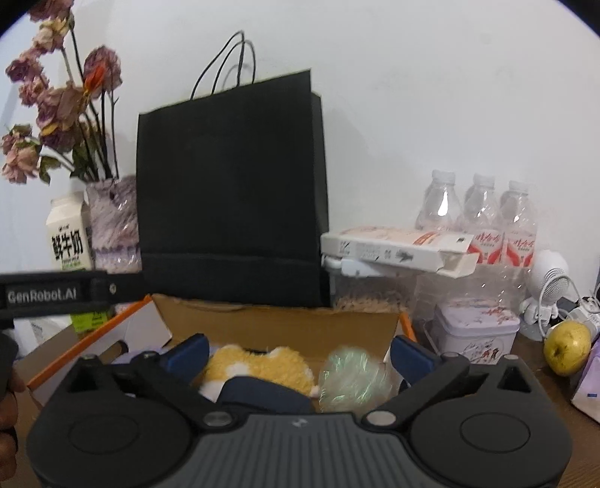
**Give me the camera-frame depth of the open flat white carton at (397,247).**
About 25.2 centimetres.

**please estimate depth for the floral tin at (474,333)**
About 25.9 centimetres.

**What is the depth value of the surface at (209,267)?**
About 32.6 centimetres.

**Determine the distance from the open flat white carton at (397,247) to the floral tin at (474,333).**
About 13.6 centimetres.

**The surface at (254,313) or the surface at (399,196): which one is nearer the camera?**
The surface at (254,313).

